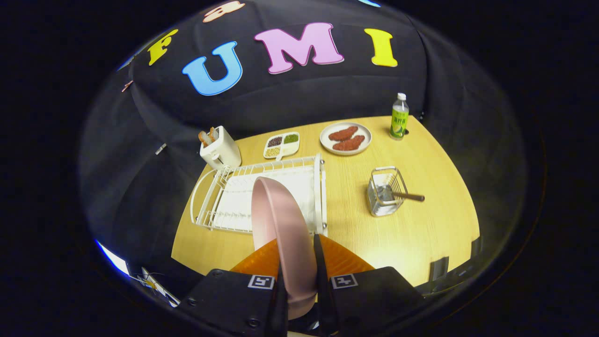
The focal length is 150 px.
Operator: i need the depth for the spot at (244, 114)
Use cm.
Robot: 68.8 cm
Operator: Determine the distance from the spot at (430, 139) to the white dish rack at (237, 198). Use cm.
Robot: 80.1 cm
